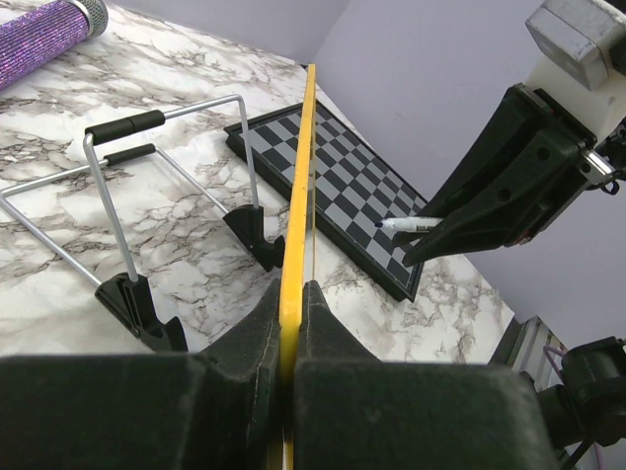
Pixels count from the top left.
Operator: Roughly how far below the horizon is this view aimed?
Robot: ~33°
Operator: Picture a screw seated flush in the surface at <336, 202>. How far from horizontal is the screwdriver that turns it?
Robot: ~89°
